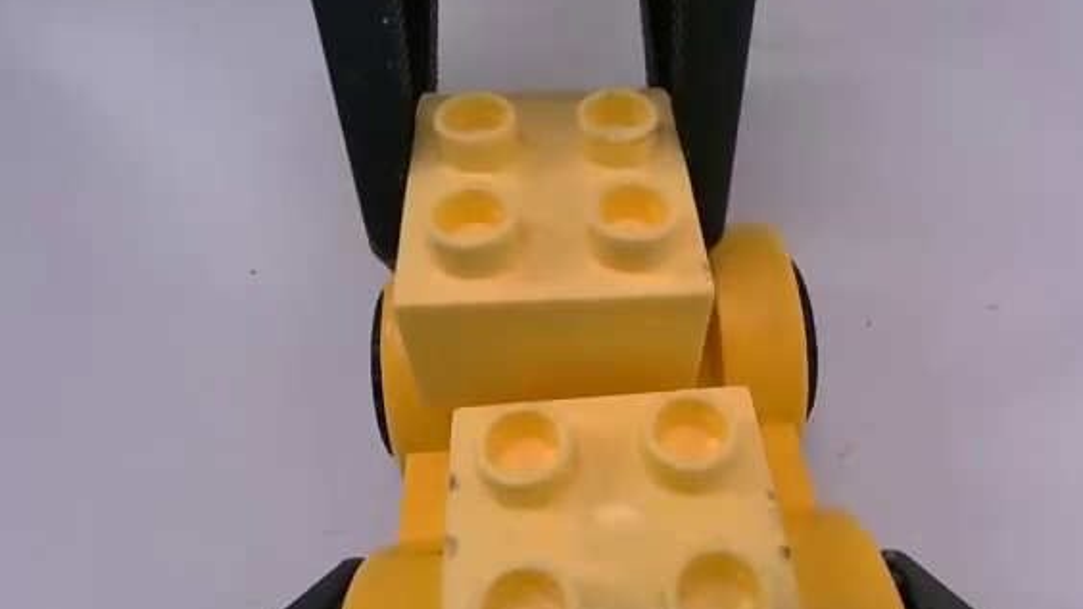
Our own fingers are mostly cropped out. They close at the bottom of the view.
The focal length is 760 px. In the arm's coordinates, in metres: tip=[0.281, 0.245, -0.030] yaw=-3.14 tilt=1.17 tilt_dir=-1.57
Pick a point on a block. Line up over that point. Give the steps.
Block: at (552, 277)
Where the gripper would land: (622, 600)
Offset right in the image ~ -0.007 m
Offset up in the image ~ 0.020 m
Image right, in the arm's axes = (cos(yaw), sin(yaw)) = (cos(-3.14), sin(-3.14)) = (-1.000, -0.002)
Image up, in the arm's axes = (-sin(yaw), cos(yaw)) = (0.002, -1.000)
Move = offset right * image right + offset up * image up = -0.007 * (-1.000, -0.002) + 0.020 * (0.002, -1.000) = (0.007, -0.020) m
Goal = tip + move = (0.281, 0.245) + (0.007, -0.020) = (0.288, 0.225) m
Distance to move = sqrt(0.007**2 + (-0.020)**2) = 0.021 m
Lined up to begin with (within 0.02 m)? 0.021 >= 0.02, so no
